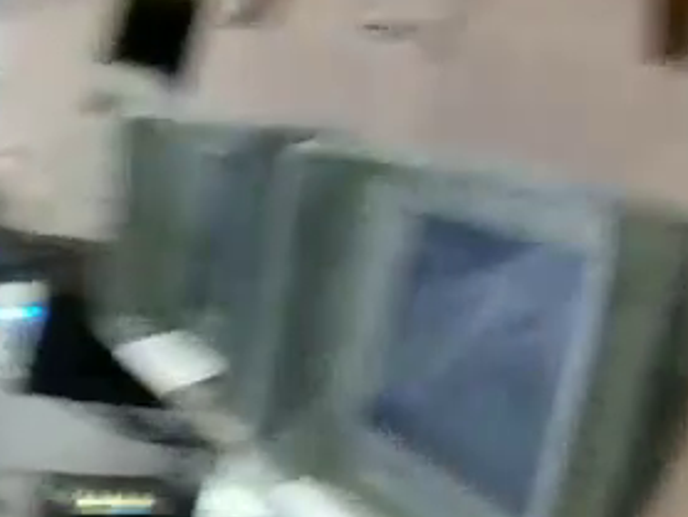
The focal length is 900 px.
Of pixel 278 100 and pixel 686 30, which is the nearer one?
pixel 686 30

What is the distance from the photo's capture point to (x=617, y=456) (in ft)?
1.37

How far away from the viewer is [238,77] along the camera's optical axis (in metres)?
0.95

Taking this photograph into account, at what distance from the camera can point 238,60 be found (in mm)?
953

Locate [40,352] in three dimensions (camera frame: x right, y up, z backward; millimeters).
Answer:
(-647, -196, -1842)

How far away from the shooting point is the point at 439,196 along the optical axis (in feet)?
1.99

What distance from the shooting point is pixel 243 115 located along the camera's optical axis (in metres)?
0.92

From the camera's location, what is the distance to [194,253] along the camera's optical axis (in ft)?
2.94

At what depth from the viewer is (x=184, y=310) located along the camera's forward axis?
87.5 cm

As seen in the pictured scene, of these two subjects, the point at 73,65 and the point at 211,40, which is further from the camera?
the point at 73,65

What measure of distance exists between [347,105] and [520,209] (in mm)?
262

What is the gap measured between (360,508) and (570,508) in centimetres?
19.3

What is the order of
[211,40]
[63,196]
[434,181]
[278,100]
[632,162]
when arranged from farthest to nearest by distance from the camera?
[63,196] → [211,40] → [278,100] → [434,181] → [632,162]

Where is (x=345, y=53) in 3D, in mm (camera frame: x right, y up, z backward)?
(4, 179, -774)

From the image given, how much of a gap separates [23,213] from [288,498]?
64.34 inches

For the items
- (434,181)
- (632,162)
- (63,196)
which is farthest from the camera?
(63,196)

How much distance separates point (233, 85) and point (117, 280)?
9.61 inches

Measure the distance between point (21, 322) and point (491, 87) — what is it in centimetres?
150.7

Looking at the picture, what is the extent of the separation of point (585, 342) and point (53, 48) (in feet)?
6.48

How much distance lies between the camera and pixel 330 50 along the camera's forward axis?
2.627 feet

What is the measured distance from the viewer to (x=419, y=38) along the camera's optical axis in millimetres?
689

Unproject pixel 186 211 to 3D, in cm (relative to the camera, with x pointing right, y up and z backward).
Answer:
(-15.9, 4.9, -90.8)

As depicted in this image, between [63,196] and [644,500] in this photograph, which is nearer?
[644,500]
